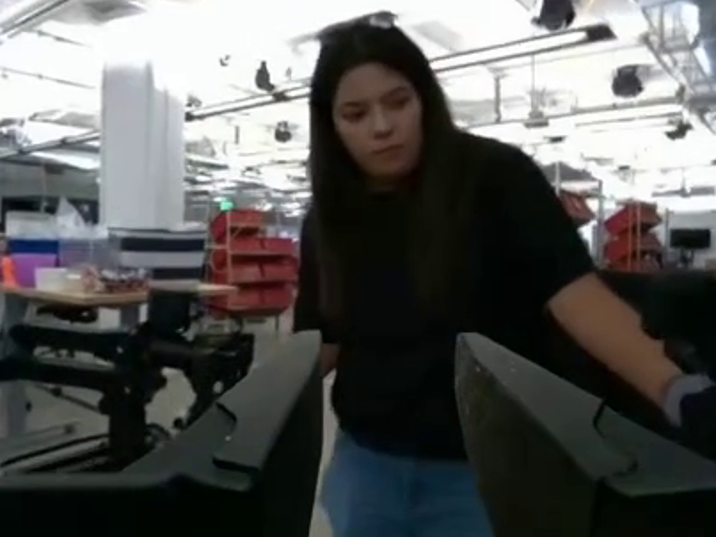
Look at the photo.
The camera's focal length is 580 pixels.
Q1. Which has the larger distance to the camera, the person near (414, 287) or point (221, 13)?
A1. Point (221, 13), by depth.

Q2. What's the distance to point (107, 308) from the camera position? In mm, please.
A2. Approximately 2404 mm.

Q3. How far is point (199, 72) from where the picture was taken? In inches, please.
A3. Around 192.6 in.

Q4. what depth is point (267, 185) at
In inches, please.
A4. I'd estimate 201.1 in.

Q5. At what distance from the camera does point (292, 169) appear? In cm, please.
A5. The camera is 511.8 cm from point (292, 169).

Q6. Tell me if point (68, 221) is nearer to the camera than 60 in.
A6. No

